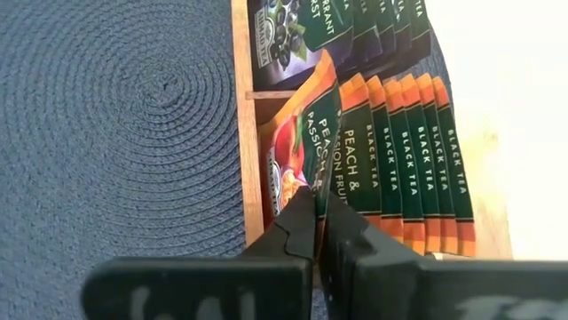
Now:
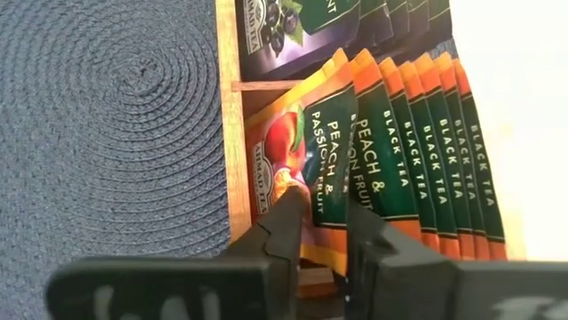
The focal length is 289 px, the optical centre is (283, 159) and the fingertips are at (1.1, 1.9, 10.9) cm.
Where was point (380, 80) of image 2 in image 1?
[366, 96]
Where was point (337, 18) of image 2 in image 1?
[335, 38]
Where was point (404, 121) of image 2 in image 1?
[383, 127]
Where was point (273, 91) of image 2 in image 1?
[281, 99]
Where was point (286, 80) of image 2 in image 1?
[292, 90]
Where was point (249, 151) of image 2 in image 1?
[263, 156]
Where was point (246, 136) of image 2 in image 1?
[259, 140]
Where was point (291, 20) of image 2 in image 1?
[296, 40]
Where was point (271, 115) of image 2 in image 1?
[279, 121]
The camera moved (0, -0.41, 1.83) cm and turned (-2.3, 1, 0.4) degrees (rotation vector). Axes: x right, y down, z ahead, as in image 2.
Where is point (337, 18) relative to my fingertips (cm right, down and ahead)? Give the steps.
In image 1: (335, 38)
Lens distortion: small, but the shift is too small to rely on once the turn is undone
Depth by eye ≈ 10.7 cm
Right of the camera = (x − centre x) × depth / focal length = (337 − 283) × 10.7 / 289 = 2.0 cm
Down from the camera = (y − centre y) × depth / focal length = (18 − 159) × 10.7 / 289 = -5.2 cm
From the fingertips = (right, down, depth) − fingertips = (2.0, -5.2, 10.7) − (1.1, 1.9, 10.9) = (0.9, -7.1, -0.2) cm
Is that point where the fingertips would close? no
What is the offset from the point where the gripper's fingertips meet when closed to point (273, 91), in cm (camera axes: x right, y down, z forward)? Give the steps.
In image 1: (281, 99)
Lens distortion: small
Without the rotation = (281, 99) rotated by (2.3, -1, -0.4) degrees = (275, 87)
Disparity in y = 87 − 91 = -4 px, too small to triangulate
Depth by eye ≈ 11.5 cm
Right of the camera = (x − centre x) × depth / focal length = (273 − 283) × 11.5 / 289 = -0.4 cm
Down from the camera = (y − centre y) × depth / focal length = (91 − 159) × 11.5 / 289 = -2.7 cm
From the fingertips = (right, down, depth) − fingertips = (-0.4, -2.7, 11.5) − (1.1, 1.9, 10.9) = (-1.5, -4.6, 0.6) cm
Is that point where the fingertips would close? no
